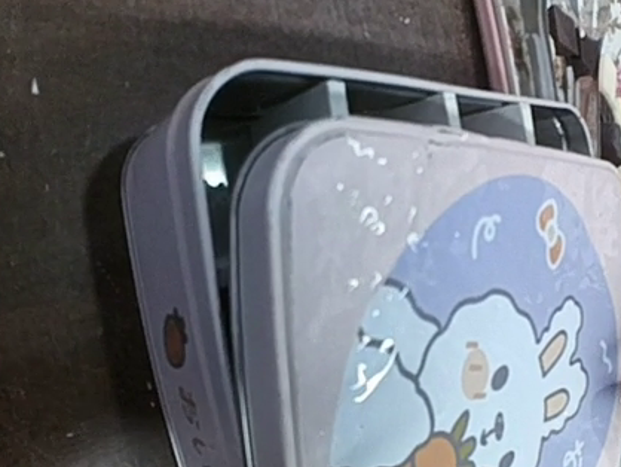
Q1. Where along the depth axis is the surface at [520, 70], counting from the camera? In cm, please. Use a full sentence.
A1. The distance from the camera to the surface at [520, 70] is 23.5 centimeters.

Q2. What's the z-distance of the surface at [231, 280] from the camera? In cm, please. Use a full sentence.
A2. From where the picture was taken, the surface at [231, 280] is about 9.6 centimeters away.

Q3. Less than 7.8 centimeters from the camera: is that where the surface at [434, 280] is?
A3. No.

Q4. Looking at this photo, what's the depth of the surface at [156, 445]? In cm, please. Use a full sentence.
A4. From the viewpoint of this photo, the surface at [156, 445] is 13.9 centimeters away.

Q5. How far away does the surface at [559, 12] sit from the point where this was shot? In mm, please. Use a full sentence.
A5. From the viewpoint of this photo, the surface at [559, 12] is 261 millimeters away.

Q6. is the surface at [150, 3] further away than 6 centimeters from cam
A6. Yes.

